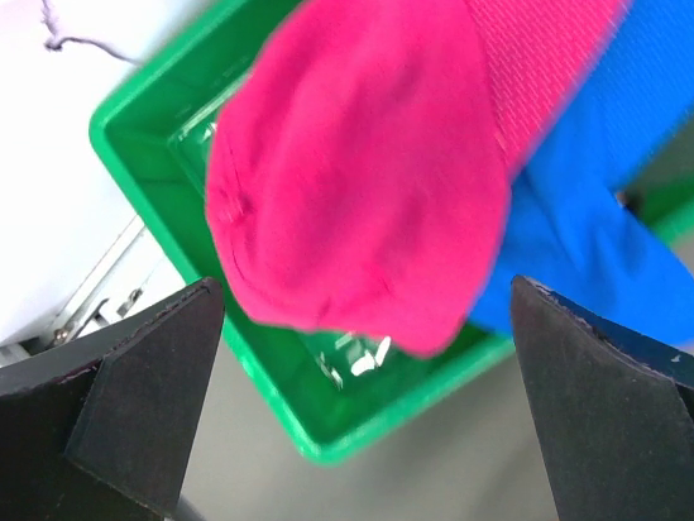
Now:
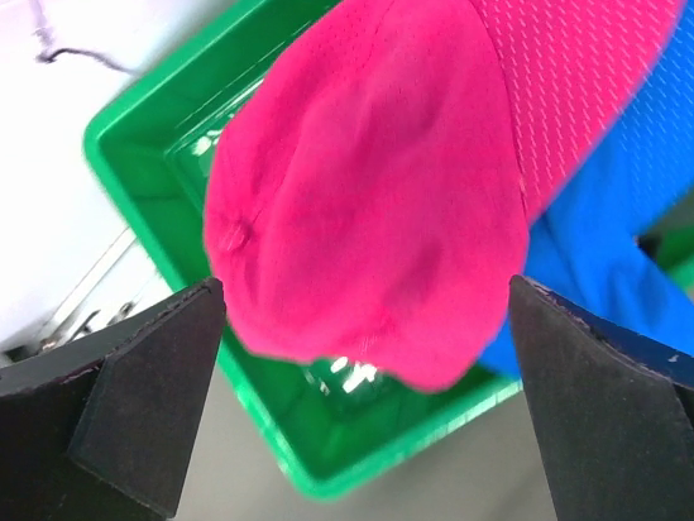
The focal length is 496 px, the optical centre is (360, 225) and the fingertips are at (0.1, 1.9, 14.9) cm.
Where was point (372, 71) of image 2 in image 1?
[358, 44]
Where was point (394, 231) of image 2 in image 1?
[382, 193]
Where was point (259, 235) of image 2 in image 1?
[257, 207]
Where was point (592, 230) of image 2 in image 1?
[571, 184]
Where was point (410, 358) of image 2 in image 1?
[404, 319]
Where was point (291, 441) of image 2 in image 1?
[295, 411]
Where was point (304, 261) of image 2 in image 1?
[299, 228]
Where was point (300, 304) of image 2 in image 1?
[297, 269]
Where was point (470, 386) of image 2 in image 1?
[465, 346]
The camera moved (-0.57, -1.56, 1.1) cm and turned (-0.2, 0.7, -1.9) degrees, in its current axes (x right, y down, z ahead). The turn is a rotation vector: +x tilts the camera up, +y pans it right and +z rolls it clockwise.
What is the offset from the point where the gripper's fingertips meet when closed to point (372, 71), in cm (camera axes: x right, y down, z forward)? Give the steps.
Same point in image 1: (358, 44)
Lens distortion: small
Without the rotation = (358, 44) rotated by (0.2, -0.7, 1.9) degrees = (358, 42)
Disparity in y = 42 − 71 = -29 px
Pixels from centre = 42 − 225 = -183 px
Depth = (focal length × move down − pixels from centre × move ahead) ÷ disparity = (496 × (-1.56) − (-183) × 1.1) ÷ (-29) = (-773.76 − (-201.3)) ÷ (-29) = -572.46 ÷ (-29) = 19.7 cm
Right of the camera = (x − centre x) × depth ÷ focal length = (372 − 360) × 19.7 ÷ 496 = 0.5 cm
Down from the camera = (y − centre y) × depth ÷ focal length = (71 − 225) × 19.7 ÷ 496 = -6.1 cm
Offset = (right, down, depth) − fingertips = (0.5, -6.1, 19.7) − (0.1, 1.9, 14.9) = (0.4, -8.0, 4.8) cm
Between the fingers? no
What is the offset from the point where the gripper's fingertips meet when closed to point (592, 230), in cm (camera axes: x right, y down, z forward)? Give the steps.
Same point in image 1: (571, 184)
Lens distortion: small
Without the rotation = (571, 184) rotated by (0.2, -0.7, 1.9) degrees = (565, 189)
Disparity in y = 189 − 230 = -41 px
Pixels from centre = 189 − 225 = -36 px
Depth = (focal length × move down − pixels from centre × move ahead) ÷ disparity = (496 × (-1.56) − (-36) × 1.1) ÷ (-41) = (-773.76 − (-39.6)) ÷ (-41) = -734.16 ÷ (-41) = 17.9 cm
Right of the camera = (x − centre x) × depth ÷ focal length = (592 − 360) × 17.9 ÷ 496 = 8.4 cm
Down from the camera = (y − centre y) × depth ÷ focal length = (230 − 225) × 17.9 ÷ 496 = 0.2 cm
Offset = (right, down, depth) − fingertips = (8.4, 0.2, 17.9) − (0.1, 1.9, 14.9) = (8.3, -1.7, 3.0) cm
Between the fingers? no
